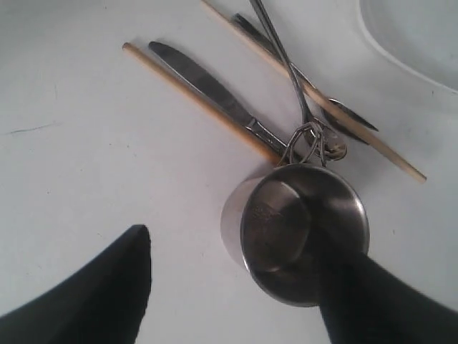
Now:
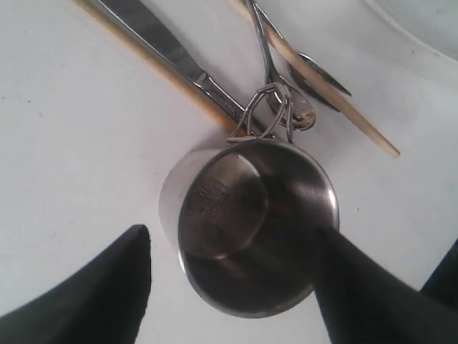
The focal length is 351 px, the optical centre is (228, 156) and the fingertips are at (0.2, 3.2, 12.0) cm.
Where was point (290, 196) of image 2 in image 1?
[328, 211]
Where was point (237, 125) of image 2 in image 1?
[281, 158]
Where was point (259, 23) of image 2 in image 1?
[295, 78]
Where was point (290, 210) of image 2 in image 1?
[328, 225]
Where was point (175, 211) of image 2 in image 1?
[236, 222]
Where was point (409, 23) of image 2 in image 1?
[425, 69]
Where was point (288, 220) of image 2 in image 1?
[328, 233]
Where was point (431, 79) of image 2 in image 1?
[451, 115]
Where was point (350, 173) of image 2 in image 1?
[382, 198]
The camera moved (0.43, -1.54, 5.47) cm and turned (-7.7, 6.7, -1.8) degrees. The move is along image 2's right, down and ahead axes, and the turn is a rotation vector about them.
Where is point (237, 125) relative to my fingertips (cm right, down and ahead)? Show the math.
Match in image 1: (281, 158)
Lens distortion: small
Without the rotation = (281, 158) rotated by (7.7, -6.7, 1.8) degrees = (240, 112)
Disparity in y = 112 - 125 = -13 px
Pixels from centre = 112 - 156 = -44 px
Depth = (focal length · move down - pixels from centre · move ahead) / disparity = (351 · (-1.54) - (-44) · 5.47) / (-13) = (-540.54 - (-240.68)) / (-13) = -299.86 / (-13) = 23.1 cm
Right of the camera = (x - centre x) · depth / focal length = (237 - 228) · 23.1 / 351 = 0.6 cm
Down from the camera = (y - centre y) · depth / focal length = (125 - 156) · 23.1 / 351 = -2.0 cm
From the fingertips = (right, down, depth) - fingertips = (0.6, -2.0, 23.1) - (0.2, 3.2, 12.0) = (0.4, -5.2, 11.1) cm
Between the fingers? no
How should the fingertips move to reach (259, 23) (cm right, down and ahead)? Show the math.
Match in image 1: (295, 78)
Lens distortion: small
Without the rotation = (295, 78) rotated by (7.7, -6.7, 1.8) degrees = (258, 30)
Disparity in y = 30 - 23 = 7 px, too small to triangulate
Depth ≈ 23.6 cm
Right of the camera = (x - centre x) · depth / focal length = (259 - 228) · 23.6 / 351 = 2.1 cm
Down from the camera = (y - centre y) · depth / focal length = (23 - 156) · 23.6 / 351 = -8.9 cm
From the fingertips = (right, down, depth) - fingertips = (2.1, -8.9, 23.6) - (0.2, 3.2, 12.0) = (1.9, -12.1, 11.6) cm
Between the fingers? no
